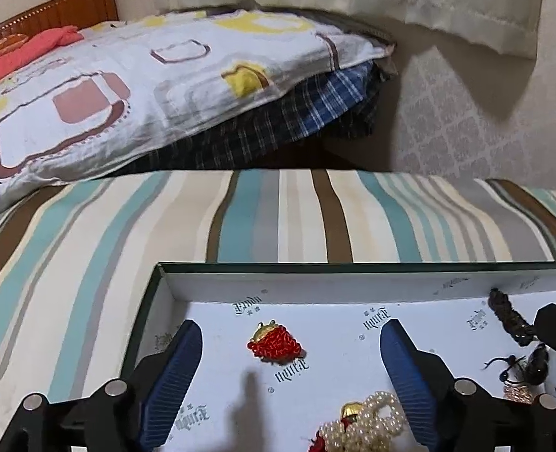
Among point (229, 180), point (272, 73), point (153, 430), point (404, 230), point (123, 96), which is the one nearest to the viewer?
point (153, 430)

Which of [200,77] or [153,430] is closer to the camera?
[153,430]

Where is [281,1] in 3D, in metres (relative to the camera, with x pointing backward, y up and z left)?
(-0.771, 0.687, 0.000)

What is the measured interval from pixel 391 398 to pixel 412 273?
0.071 metres

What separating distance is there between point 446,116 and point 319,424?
32.38 inches

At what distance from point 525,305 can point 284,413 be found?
185 millimetres

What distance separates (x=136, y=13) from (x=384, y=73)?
72.59 inches

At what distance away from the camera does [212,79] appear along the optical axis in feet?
1.610

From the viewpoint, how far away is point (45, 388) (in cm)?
13.2

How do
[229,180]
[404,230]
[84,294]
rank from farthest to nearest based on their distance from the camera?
[229,180], [404,230], [84,294]

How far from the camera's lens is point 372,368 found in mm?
150

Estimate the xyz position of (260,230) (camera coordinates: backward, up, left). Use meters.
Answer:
(-0.219, -0.003, 0.012)

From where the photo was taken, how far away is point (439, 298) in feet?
0.579

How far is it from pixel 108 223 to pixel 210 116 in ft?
0.989

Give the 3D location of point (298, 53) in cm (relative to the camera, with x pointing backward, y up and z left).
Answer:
(-56.2, 35.1, -3.8)

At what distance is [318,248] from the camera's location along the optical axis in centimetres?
20.6

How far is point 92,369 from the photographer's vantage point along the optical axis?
5.74 inches

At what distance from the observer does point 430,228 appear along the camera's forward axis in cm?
21.7

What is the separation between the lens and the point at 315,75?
604 mm

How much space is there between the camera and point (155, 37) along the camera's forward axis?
25.15 inches

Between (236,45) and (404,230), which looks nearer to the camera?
(404,230)

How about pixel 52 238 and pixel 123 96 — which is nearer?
pixel 52 238

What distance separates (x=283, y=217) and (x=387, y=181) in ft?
0.445
